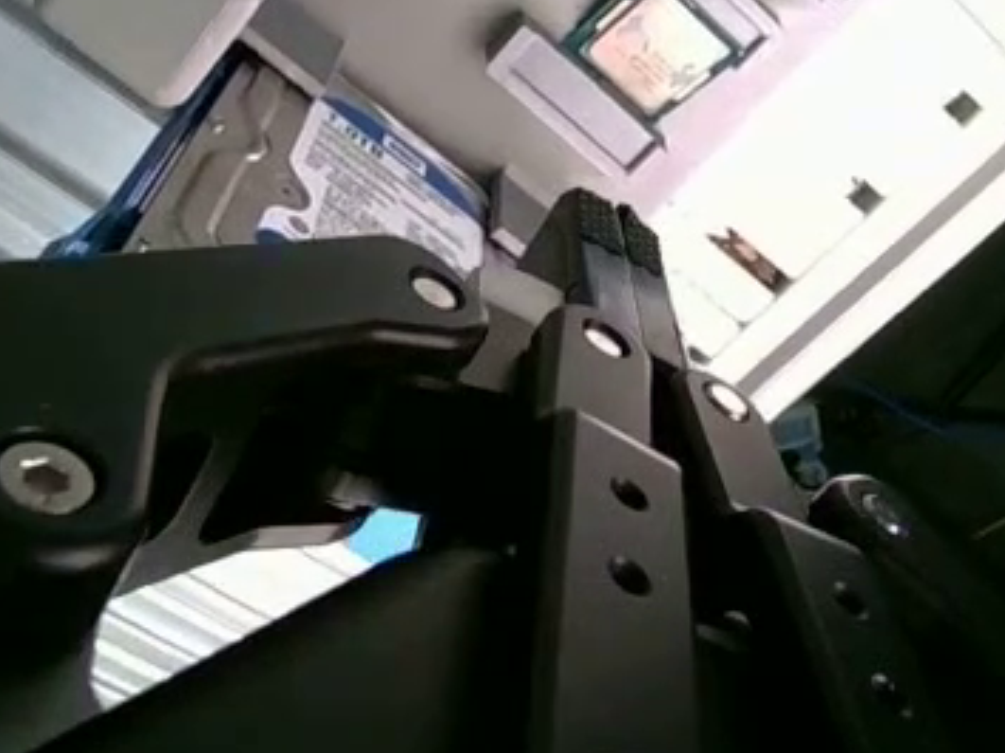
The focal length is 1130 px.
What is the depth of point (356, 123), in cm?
30.9
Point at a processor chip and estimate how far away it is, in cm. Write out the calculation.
Location: (654, 46)
Opposite edges: (610, 2), (696, 89)
Size in pixels = √((696 - 610)² + (89 - 2)²) = 122 px
Actual size ≈ 3.5 cm
Depth = focal length · actual size / size in pixels = 1130 · 3.5 / 122 = 32.4 cm
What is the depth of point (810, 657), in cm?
8.7
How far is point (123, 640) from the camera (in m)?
0.468
